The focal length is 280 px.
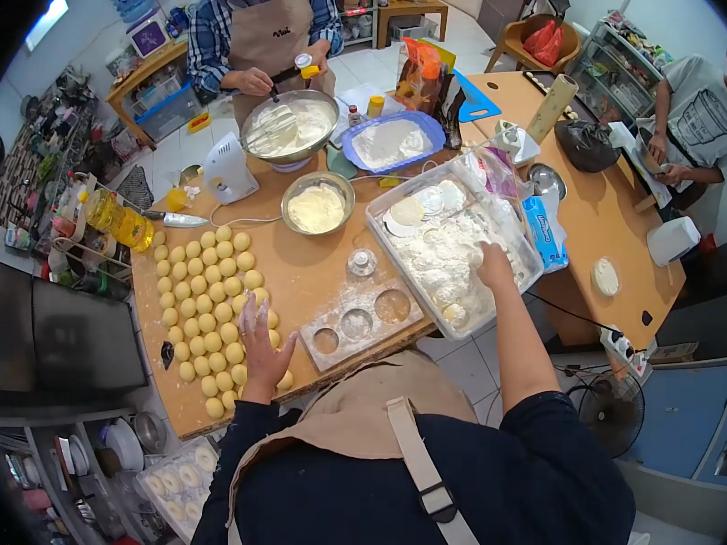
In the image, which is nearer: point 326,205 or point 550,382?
point 550,382

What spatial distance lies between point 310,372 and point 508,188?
671 millimetres

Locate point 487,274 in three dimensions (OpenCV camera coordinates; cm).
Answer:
(23.5, 0.3, 49.7)

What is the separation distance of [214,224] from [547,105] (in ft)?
3.197

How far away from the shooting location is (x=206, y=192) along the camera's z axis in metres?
0.728

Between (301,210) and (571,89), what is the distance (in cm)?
78.2

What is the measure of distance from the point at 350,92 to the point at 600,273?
0.966 m

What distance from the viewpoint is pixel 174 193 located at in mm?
699

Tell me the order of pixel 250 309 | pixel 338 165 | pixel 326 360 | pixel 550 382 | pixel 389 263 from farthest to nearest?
pixel 338 165 → pixel 389 263 → pixel 326 360 → pixel 250 309 → pixel 550 382

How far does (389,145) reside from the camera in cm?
71.3

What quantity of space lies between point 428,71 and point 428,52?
2.48 inches

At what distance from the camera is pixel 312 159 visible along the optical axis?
2.420 ft

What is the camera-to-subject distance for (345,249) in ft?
2.156

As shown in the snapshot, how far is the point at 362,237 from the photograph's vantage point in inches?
26.31

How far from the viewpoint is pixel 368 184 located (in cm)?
71.1

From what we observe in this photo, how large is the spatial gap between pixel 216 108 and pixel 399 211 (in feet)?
7.217

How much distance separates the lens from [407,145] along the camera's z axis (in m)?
0.683

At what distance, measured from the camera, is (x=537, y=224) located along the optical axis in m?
0.579

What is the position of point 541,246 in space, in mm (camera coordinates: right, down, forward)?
(426, -67, 575)

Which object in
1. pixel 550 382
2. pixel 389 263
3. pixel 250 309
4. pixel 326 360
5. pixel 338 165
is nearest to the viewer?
pixel 550 382

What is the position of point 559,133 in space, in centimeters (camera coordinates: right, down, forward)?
(67.5, -50.2, 71.3)

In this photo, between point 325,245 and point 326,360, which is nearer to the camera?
point 326,360
